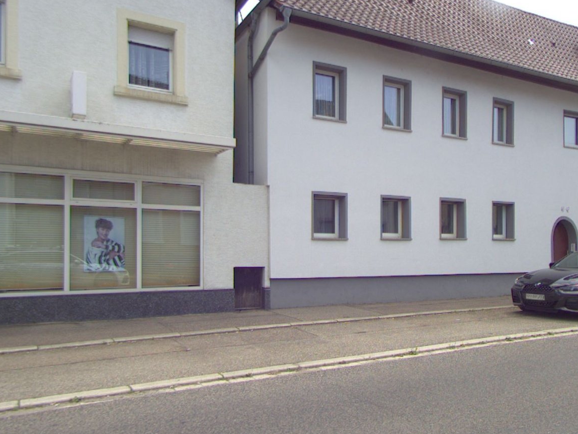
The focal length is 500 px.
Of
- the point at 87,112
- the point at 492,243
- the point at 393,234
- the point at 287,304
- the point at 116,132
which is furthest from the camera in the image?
the point at 492,243

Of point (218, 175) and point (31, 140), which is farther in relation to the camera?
point (218, 175)

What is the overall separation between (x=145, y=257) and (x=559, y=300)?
8.26 m

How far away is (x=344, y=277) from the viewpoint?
11.4 m

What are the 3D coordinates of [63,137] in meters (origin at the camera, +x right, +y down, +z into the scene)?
(-3.90, -1.32, 8.82)

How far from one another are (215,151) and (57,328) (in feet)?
13.9

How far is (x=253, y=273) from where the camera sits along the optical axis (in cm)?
1055

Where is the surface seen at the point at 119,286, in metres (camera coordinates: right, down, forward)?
(-3.08, 1.23, 9.11)

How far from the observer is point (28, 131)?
843cm

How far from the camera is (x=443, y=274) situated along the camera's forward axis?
1285 centimetres

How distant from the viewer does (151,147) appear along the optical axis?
31.3 ft

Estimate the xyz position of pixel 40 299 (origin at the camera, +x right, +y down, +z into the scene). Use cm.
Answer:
(-420, 135, 848)

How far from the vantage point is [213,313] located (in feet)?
31.0

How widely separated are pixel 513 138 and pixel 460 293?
4.67 metres

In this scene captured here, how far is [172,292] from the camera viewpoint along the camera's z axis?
9.52 m

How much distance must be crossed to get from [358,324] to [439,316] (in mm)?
1981

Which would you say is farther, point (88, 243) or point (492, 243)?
point (492, 243)

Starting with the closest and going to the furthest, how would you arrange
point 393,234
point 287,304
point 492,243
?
point 287,304 → point 393,234 → point 492,243

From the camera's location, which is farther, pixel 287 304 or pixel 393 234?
pixel 393 234

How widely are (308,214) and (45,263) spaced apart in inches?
208

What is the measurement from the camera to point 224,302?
10.0 meters

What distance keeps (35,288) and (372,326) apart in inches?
227

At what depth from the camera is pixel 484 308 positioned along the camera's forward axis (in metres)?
10.7
